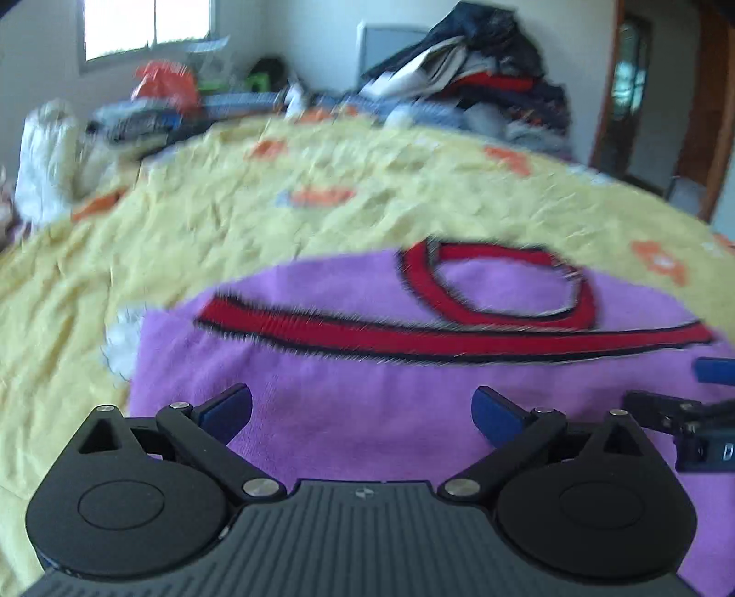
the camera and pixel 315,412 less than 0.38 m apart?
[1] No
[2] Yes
2

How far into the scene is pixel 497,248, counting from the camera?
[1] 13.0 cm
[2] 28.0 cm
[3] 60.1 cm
2

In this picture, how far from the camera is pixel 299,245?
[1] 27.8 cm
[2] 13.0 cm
1

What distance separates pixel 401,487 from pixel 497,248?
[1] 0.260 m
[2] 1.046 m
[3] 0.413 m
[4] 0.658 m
1

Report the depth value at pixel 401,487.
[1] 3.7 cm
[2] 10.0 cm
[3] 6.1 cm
3

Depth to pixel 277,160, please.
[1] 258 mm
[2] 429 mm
2

